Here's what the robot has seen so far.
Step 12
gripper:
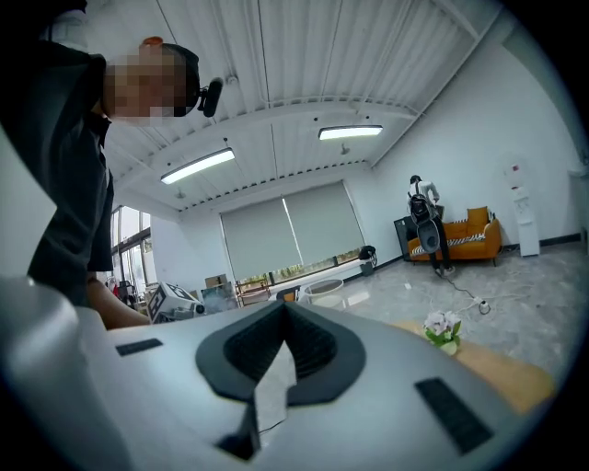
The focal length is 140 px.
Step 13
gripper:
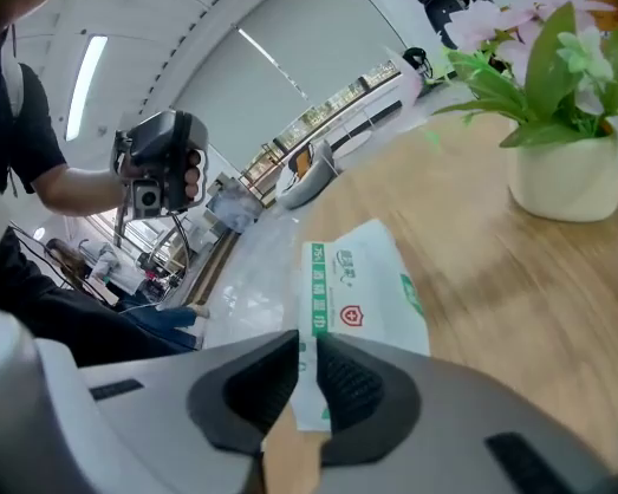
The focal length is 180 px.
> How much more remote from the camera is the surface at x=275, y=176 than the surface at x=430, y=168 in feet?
9.1ft
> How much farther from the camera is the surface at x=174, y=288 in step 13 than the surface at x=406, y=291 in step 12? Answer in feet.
6.1ft
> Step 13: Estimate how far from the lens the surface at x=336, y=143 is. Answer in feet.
8.6ft
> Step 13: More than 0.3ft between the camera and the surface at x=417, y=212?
yes
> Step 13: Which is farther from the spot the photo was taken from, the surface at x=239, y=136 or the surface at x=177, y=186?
the surface at x=239, y=136
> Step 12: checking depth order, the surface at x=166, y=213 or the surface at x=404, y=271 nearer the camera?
the surface at x=404, y=271
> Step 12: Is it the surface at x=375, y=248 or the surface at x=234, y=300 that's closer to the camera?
the surface at x=234, y=300
